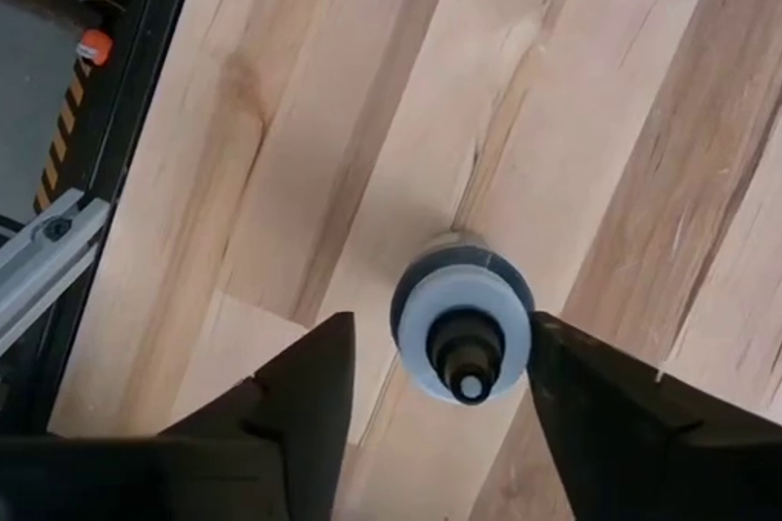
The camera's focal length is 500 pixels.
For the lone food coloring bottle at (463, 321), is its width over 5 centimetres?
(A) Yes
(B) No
B
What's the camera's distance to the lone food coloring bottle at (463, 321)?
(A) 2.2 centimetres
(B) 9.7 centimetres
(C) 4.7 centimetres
B
